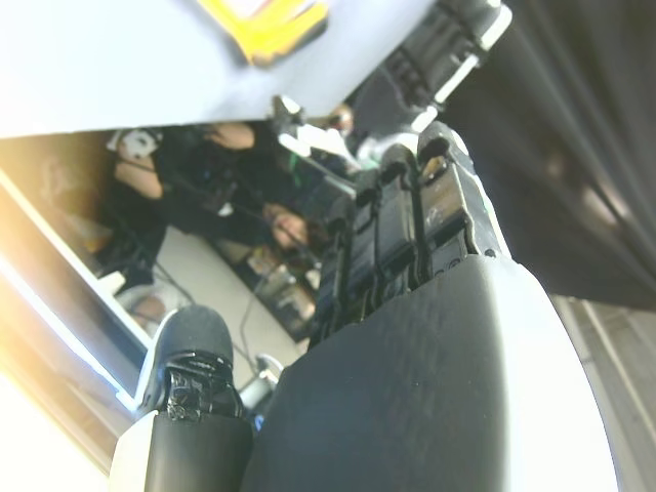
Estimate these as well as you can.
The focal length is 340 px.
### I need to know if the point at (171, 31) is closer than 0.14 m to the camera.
No

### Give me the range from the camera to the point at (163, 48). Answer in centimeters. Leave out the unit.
23.7

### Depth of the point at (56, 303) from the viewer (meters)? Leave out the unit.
0.381

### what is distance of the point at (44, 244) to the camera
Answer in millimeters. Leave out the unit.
398

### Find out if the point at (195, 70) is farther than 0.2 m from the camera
Yes

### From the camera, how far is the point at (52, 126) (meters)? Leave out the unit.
0.230

